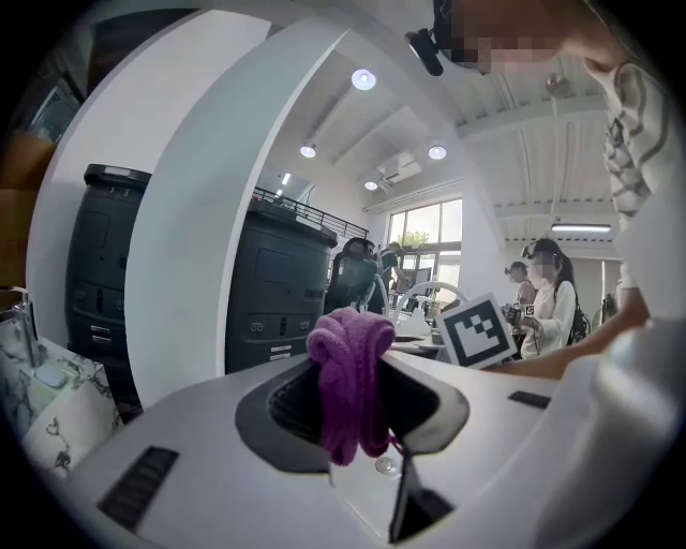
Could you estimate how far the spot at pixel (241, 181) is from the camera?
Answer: It's 0.28 m away.
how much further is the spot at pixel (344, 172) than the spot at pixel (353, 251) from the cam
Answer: About 4.31 m further away.
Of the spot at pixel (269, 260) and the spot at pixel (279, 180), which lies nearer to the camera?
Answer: The spot at pixel (269, 260) is nearer the lens.
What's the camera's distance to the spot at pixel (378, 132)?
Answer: Depth: 3.72 m.
